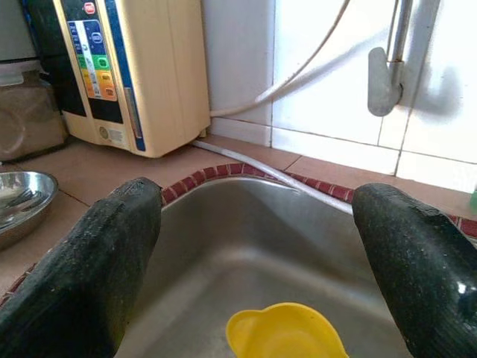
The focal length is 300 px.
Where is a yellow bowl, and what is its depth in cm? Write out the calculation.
Location: (284, 330)
Opposite edges: (226, 330), (335, 330)
Size in the image = 335 − 226 = 109 px
Actual size ≈ 11.9 cm
Distance = focal length × actual size ÷ size in the image = 300 × 11.9 ÷ 109 = 32.8 cm
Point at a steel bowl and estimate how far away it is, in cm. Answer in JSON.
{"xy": [27, 192], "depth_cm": 35.9}
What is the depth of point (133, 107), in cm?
39.9
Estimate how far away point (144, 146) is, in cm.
42.3
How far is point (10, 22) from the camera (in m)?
0.444
